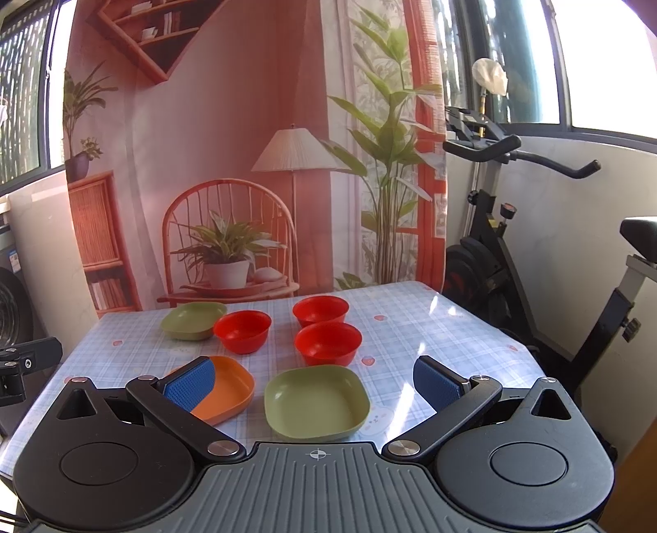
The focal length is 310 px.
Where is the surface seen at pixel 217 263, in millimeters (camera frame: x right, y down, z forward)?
(-309, -71, 915)

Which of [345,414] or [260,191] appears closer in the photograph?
[345,414]

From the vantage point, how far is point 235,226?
2.892 feet

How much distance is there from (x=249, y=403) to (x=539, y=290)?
103.7cm

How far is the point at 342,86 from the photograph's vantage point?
0.765m

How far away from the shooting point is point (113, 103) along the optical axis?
0.657 m

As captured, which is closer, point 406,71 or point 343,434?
point 343,434

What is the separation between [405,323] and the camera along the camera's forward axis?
65.9cm

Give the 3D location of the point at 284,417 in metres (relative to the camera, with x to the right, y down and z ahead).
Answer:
(-0.048, 0.192, 0.417)

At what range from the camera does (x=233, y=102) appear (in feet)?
2.400

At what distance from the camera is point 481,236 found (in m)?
0.952

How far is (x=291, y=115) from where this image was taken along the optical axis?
775 mm

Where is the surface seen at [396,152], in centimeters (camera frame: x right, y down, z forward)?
(24.7, -41.6, 86.9)

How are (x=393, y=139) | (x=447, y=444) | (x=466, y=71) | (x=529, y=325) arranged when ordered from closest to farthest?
(x=447, y=444)
(x=529, y=325)
(x=393, y=139)
(x=466, y=71)

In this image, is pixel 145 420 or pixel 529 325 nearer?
pixel 145 420

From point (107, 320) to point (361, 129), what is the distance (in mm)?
928

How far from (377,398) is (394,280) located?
637 mm

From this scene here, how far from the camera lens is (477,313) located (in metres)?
0.961

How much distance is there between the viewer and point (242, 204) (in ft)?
2.820

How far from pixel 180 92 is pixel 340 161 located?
0.527 meters

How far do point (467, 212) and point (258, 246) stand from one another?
3.232 feet

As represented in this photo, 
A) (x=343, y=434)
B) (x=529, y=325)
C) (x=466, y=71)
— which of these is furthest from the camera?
(x=466, y=71)

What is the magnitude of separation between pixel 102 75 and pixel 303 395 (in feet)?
3.524
